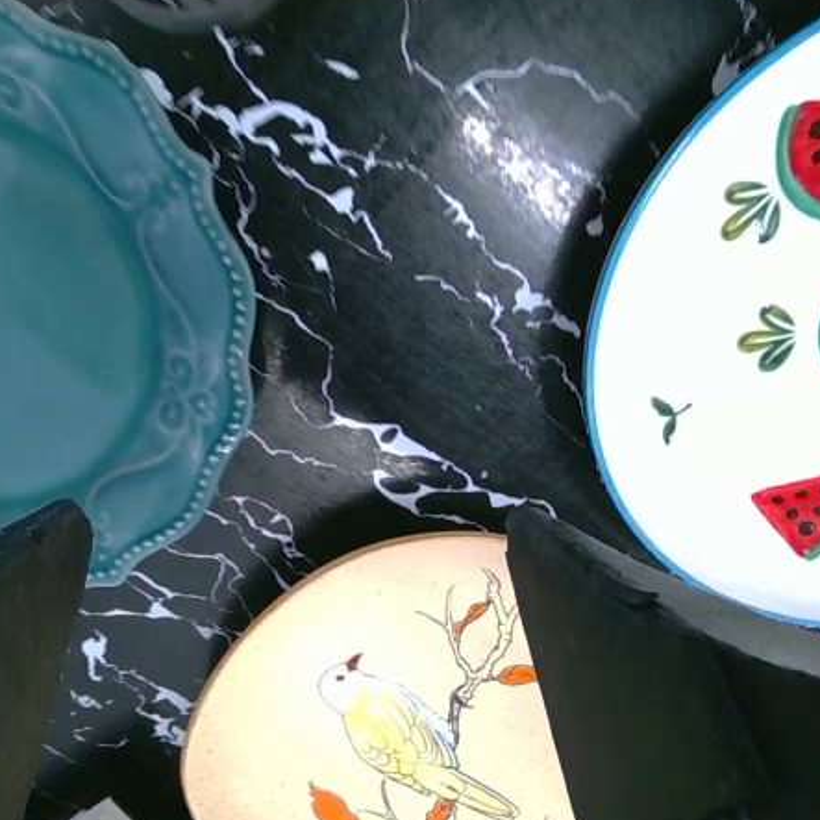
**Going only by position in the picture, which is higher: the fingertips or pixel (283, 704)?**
The fingertips.

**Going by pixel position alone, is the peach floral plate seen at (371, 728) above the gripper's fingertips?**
No.

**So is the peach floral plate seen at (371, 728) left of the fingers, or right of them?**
Right.

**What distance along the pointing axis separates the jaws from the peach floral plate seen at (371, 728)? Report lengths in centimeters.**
1.2cm.

